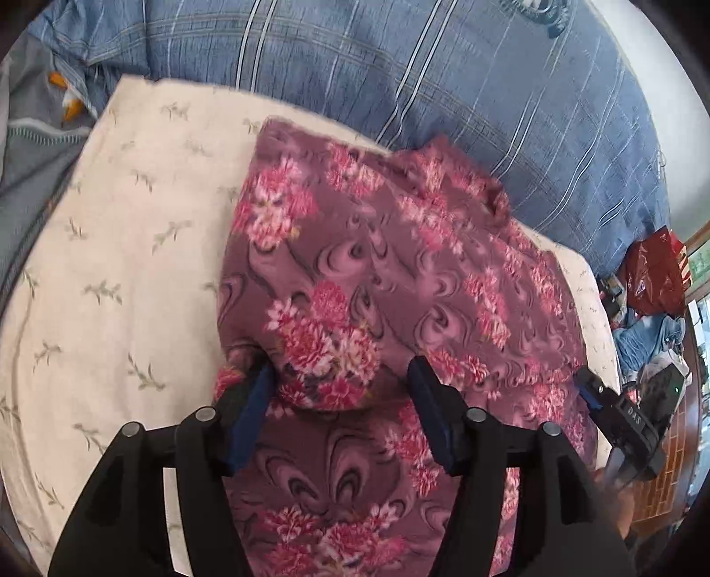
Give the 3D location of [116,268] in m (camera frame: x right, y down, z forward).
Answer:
(-0.136, -0.014, 0.118)

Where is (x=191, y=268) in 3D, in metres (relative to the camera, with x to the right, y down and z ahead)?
(-0.088, -0.014, 0.137)

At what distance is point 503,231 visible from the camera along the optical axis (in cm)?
24.9

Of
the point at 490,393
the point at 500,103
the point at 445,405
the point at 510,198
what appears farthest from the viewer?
the point at 510,198

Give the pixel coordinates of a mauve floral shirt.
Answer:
(377, 284)

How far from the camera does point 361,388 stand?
0.114 meters

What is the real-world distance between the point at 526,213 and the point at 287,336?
0.368 meters

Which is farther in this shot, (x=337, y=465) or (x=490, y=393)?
(x=490, y=393)

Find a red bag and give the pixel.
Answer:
(657,275)

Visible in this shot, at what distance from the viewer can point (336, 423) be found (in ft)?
0.369

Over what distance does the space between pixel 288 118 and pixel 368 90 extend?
0.252 ft

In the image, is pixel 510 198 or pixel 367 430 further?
pixel 510 198

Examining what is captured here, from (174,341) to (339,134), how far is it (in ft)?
0.714

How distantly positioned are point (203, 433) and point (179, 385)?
0.068 m

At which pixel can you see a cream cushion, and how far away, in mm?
(124, 266), 120 mm

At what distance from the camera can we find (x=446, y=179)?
0.792 ft

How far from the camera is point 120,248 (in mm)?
122

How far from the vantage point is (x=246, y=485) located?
8.7cm

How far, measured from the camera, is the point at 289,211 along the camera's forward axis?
0.452 ft

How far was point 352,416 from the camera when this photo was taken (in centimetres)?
11.6
